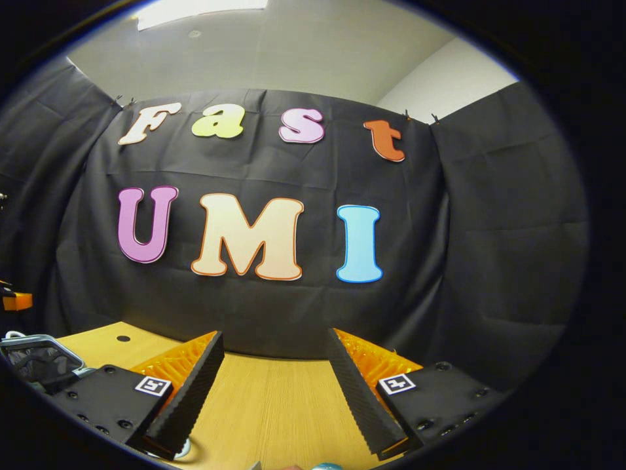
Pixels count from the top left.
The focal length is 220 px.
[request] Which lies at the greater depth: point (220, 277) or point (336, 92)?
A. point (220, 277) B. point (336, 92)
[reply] B
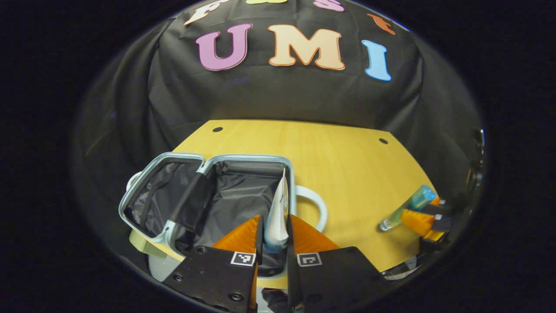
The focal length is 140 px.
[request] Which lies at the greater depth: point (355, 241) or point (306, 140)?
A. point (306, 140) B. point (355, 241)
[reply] A
